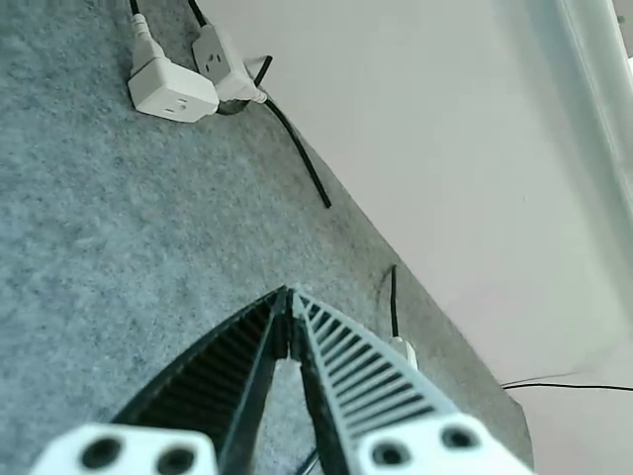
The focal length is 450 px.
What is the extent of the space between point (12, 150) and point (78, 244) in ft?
0.162

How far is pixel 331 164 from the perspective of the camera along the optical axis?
46.7 centimetres

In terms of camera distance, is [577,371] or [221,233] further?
[577,371]

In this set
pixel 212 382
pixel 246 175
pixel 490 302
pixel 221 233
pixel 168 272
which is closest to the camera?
pixel 212 382

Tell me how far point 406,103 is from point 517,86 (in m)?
0.101

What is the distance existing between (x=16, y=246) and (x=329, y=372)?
0.501ft

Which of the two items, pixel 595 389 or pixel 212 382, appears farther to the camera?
pixel 595 389

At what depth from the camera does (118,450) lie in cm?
7.2

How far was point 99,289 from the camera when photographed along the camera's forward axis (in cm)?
20.2

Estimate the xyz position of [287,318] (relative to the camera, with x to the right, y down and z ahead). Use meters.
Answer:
(-0.008, 0.021, 0.119)

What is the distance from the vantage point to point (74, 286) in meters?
0.193

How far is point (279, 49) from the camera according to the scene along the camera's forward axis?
40.1 cm

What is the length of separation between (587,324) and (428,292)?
0.701 ft

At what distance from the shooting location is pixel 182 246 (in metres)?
0.256

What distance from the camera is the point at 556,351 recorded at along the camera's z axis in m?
0.619

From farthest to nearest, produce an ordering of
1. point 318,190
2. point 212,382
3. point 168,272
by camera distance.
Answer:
point 318,190
point 168,272
point 212,382

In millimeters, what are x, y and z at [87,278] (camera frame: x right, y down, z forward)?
(-102, 18, 200)

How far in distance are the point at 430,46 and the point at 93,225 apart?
319 mm

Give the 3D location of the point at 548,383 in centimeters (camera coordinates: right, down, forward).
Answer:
(34.2, 21.5, 66.4)

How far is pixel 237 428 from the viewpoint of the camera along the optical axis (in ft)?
0.274

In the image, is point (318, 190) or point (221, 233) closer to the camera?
point (221, 233)

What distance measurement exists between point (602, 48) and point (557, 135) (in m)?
0.082

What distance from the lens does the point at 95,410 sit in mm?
178
